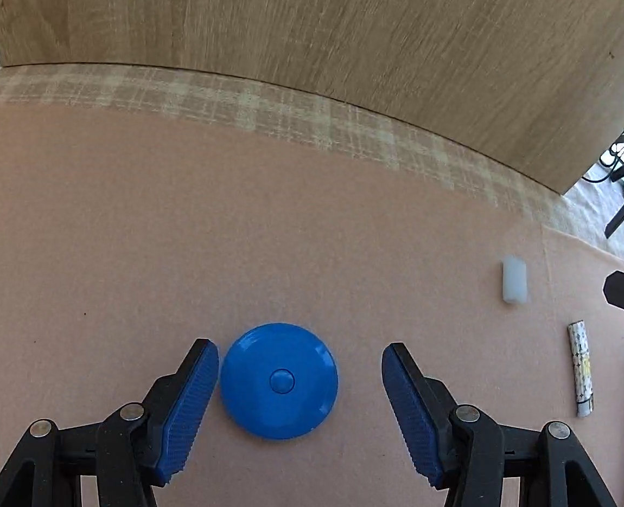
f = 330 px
Distance, the spot at (311, 487) to the spot at (204, 432) in cm?
Answer:
Roughly 5.6 cm.
Is the white block or the spot at (532, 145) the nearer one?
Answer:
The white block.
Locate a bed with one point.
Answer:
Not found.
depth of the round blue disc
[cm]
Answer:
Roughly 13.0 cm.
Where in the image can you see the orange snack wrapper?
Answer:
Not in this picture.
